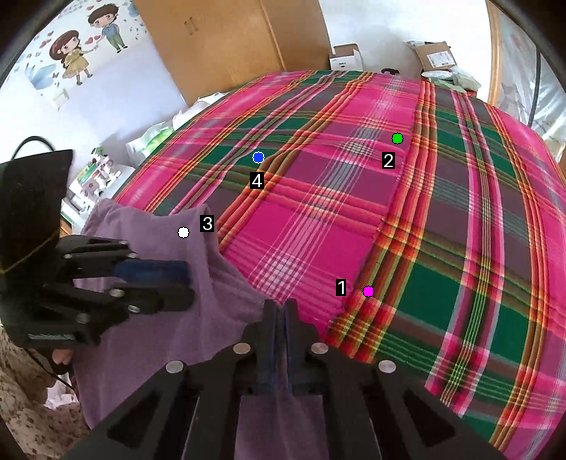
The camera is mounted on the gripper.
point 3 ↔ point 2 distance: 231 mm
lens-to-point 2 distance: 187 mm
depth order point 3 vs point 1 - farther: point 3
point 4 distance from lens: 225 mm
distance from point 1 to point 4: 181 mm
